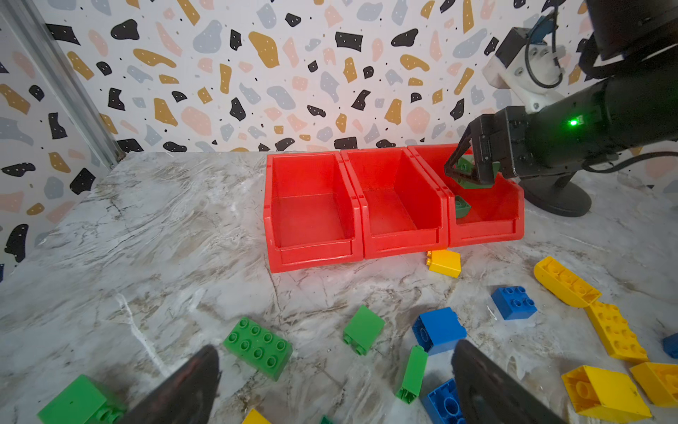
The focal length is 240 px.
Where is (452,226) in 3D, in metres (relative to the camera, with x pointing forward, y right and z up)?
(0.326, 0.163, -0.003)

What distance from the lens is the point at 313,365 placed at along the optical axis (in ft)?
0.82

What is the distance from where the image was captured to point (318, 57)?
465mm

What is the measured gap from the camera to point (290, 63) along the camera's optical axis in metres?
0.47

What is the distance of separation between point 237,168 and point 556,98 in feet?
1.63

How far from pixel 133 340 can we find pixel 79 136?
0.46 metres

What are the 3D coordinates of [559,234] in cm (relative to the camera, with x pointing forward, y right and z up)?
(39.5, 37.6, -1.5)

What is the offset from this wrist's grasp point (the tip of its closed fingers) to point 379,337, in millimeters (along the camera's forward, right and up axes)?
(177, 52, -70)

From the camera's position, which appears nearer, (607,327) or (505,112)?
(505,112)

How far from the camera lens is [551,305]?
0.30 metres

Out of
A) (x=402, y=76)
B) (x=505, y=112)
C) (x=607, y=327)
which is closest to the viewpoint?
(x=505, y=112)

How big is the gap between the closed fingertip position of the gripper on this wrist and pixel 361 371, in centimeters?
18.1

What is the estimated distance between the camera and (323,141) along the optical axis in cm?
57.6

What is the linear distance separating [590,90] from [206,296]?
42.6 centimetres

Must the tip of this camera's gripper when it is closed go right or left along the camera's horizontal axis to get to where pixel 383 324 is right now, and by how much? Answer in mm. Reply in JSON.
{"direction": "right", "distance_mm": 55}

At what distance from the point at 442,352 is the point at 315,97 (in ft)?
1.60

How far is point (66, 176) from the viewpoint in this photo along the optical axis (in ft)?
1.47

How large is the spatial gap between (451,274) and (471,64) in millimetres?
433

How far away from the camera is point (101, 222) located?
378 mm

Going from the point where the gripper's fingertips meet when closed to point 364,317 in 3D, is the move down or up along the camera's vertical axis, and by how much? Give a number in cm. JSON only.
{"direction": "down", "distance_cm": 4.8}

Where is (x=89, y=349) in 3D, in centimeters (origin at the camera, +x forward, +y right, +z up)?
(25.2, -26.2, -12.4)

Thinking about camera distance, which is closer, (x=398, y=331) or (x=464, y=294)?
(x=398, y=331)

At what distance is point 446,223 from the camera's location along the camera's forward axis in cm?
32.4

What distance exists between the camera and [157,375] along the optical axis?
0.24m

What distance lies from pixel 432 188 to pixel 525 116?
0.410ft

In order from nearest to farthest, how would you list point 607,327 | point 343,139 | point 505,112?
point 505,112
point 607,327
point 343,139

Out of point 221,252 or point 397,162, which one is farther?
point 397,162
